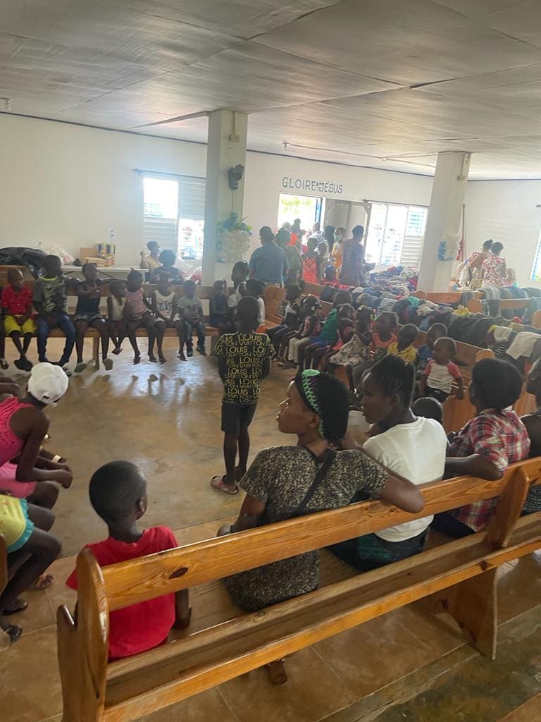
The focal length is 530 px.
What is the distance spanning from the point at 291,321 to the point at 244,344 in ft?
11.9

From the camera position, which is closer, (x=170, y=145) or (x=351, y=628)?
(x=351, y=628)

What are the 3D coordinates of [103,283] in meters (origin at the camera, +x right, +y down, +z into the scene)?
(-2.02, -0.94, 6.46)

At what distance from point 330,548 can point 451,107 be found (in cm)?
518

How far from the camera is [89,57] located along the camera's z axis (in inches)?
186

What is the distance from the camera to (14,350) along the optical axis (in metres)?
6.75

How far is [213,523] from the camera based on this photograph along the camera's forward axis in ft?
10.7

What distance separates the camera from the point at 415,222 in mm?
15367

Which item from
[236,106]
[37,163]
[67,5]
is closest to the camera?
[67,5]

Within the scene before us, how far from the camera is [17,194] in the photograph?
30.9 feet

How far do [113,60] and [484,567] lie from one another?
16.1 feet

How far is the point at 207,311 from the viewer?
761 cm

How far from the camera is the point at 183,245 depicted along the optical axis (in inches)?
452

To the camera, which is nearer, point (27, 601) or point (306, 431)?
point (306, 431)

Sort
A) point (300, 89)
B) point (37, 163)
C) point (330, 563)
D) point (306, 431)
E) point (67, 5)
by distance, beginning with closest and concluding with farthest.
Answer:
point (306, 431) → point (330, 563) → point (67, 5) → point (300, 89) → point (37, 163)

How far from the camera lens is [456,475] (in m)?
2.38

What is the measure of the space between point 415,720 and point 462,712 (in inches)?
8.4

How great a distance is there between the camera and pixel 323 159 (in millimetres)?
12570

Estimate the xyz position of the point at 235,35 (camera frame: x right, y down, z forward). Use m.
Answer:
(-0.24, -2.27, 3.72)

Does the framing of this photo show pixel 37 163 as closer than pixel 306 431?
No

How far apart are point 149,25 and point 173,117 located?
4.52m

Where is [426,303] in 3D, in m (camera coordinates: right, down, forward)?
(1.77, -0.65, 6.06)

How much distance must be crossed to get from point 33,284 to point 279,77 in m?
3.35
